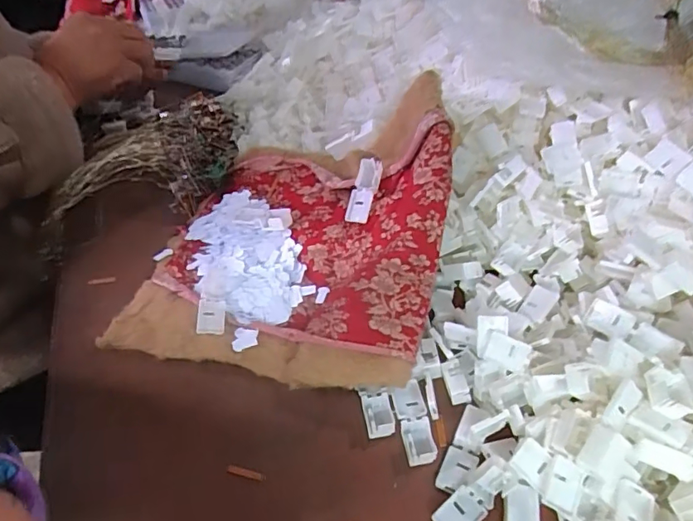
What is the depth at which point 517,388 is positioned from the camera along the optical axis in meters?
0.34

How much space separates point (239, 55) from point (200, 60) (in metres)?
0.05

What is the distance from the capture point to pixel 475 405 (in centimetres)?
34.3

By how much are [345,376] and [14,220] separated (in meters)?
0.42

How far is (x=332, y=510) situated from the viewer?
0.30 m

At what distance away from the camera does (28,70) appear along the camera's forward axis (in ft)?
1.63

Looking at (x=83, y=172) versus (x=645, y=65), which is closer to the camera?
(x=645, y=65)

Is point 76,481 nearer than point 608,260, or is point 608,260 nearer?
point 76,481

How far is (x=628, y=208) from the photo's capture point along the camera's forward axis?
36.1cm

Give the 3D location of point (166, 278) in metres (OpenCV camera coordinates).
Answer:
(-0.146, 0.014, 0.430)

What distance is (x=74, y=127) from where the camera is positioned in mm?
498

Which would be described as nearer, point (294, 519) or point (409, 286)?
point (294, 519)

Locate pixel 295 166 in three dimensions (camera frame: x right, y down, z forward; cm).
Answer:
(-4.6, -8.5, 48.1)

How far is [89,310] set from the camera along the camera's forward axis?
41.5cm

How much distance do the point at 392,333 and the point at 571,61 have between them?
0.793 ft

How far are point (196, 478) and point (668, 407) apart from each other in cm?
26.8

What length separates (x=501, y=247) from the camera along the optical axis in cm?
40.0

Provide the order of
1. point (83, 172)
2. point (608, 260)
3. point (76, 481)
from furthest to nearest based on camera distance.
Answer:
point (83, 172) > point (608, 260) > point (76, 481)

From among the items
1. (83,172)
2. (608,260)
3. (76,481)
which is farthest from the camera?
(83,172)

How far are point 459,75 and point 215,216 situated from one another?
25.1 centimetres

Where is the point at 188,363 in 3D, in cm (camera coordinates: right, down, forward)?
(-11.3, 7.4, 38.1)

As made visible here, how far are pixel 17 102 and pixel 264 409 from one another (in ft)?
1.24

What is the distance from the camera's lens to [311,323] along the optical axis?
1.254 ft
